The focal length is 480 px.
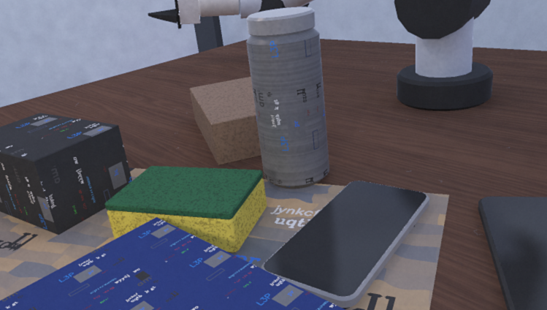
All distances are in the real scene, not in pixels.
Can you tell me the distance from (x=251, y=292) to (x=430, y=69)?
1.336ft

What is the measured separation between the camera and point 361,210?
14.42 inches

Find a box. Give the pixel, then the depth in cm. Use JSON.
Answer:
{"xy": [48, 169], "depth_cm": 38.2}

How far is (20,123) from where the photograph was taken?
47.4 centimetres

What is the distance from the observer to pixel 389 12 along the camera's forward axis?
2.64 m

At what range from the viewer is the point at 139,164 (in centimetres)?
52.1

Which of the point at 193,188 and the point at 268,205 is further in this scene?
the point at 268,205

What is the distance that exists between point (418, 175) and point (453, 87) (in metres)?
0.17

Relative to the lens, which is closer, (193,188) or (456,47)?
(193,188)

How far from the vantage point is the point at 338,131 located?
21.42 inches

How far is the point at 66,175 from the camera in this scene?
0.40 meters

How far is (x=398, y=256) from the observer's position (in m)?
0.32

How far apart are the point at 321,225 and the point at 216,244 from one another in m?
0.08

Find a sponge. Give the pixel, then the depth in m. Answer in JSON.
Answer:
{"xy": [193, 202], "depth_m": 0.351}

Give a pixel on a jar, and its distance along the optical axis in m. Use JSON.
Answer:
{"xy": [288, 96], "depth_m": 0.388}

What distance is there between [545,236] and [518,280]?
0.05m

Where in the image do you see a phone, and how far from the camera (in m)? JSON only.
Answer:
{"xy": [348, 241], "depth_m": 0.330}

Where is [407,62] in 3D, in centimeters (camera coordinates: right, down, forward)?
(22.0, -15.1, 79.5)

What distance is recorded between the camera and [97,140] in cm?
41.7

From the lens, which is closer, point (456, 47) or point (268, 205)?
point (268, 205)

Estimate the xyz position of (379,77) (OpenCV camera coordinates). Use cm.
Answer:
(16.0, -11.8, 73.4)
